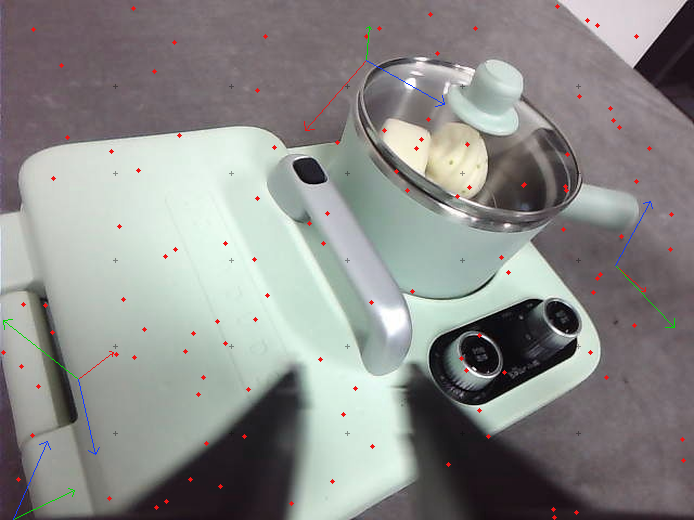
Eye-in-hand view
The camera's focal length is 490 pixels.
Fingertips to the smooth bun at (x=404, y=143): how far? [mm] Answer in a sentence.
From the end effector fingertips to the smooth bun at (x=404, y=143) it is 224 millimeters.

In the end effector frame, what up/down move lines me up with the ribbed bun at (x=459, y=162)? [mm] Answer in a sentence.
The up/down offset of the ribbed bun at (x=459, y=162) from the tool axis, in the tool frame, is 16 millimeters up.

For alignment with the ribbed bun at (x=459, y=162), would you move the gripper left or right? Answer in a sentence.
For alignment with the ribbed bun at (x=459, y=162), the direction of travel is right.

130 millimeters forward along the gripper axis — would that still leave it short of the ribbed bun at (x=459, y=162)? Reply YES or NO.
YES.

